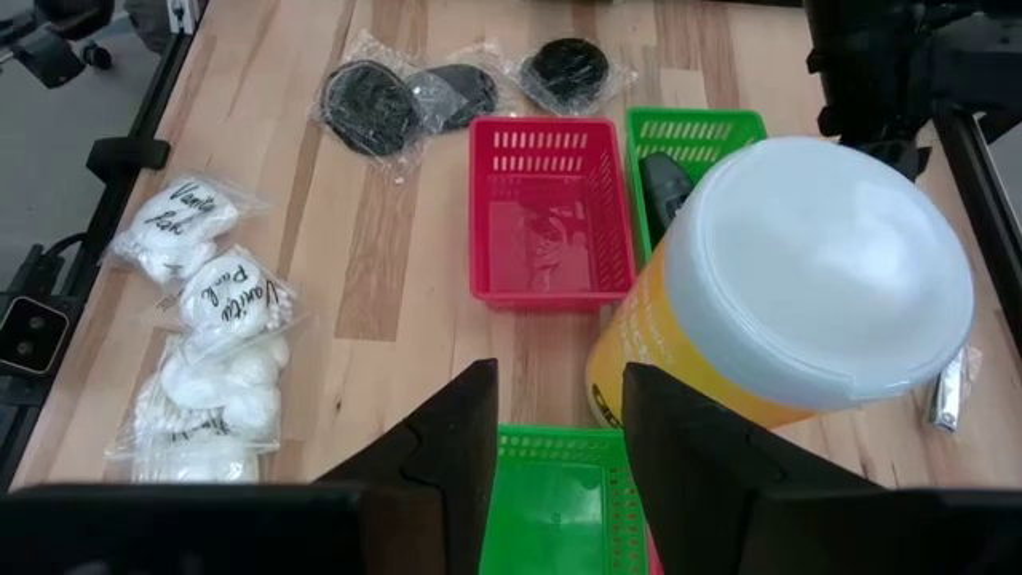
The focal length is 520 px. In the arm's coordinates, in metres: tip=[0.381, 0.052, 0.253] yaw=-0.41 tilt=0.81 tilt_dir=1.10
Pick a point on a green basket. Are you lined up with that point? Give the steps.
Green basket: at (567, 481)
Spot straight below the gripper: (502, 486)
Error right in the picture: about 0.045 m
Error up in the picture: about 0.004 m
Picture right, in the arm's axes = (cos(yaw), sin(yaw)) = (cos(-0.41), sin(-0.41)) = (0.917, -0.399)
Picture up, in the arm's axes = (-sin(yaw), cos(yaw)) = (0.399, 0.917)
Move = error right * picture right + error up * picture up = 0.045 * (0.917, -0.399) + 0.004 * (0.399, 0.917) = (0.043, -0.014) m
Target = tip + move = (0.381, 0.052) + (0.043, -0.014) = (0.424, 0.038) m
Distance to move = sqrt(0.043^2 + (-0.014)^2) = 0.045 m
Lined up (within 0.02 m)? 0.045 >= 0.02, so no
